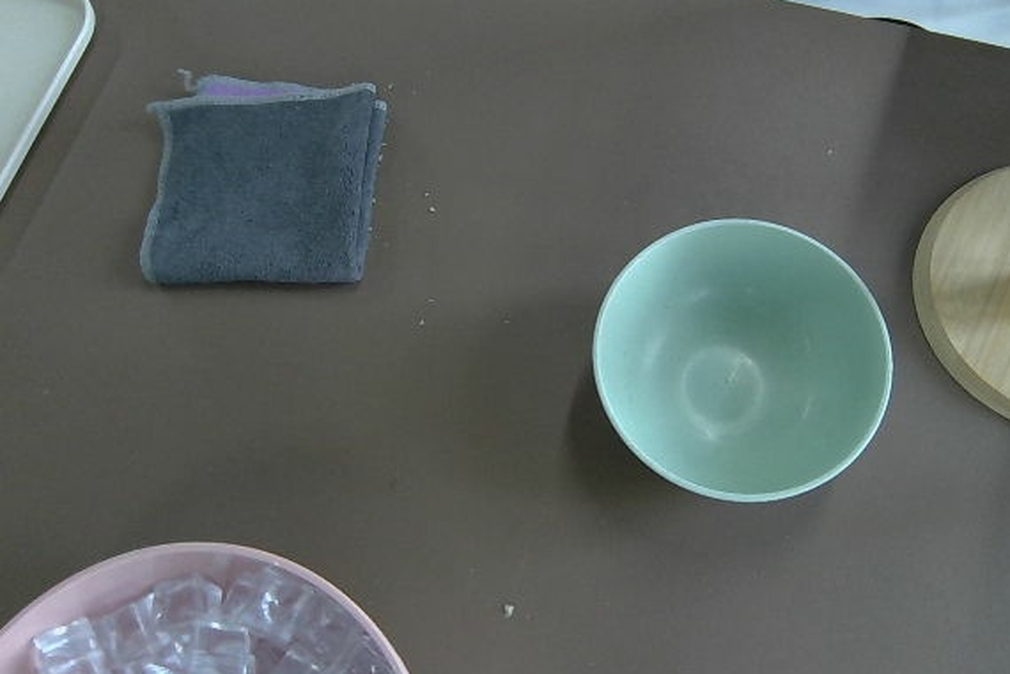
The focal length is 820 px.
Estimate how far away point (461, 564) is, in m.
0.407
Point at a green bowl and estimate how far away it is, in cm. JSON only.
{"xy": [746, 364], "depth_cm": 41.9}
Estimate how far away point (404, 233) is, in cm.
46.4
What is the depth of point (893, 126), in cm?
46.8
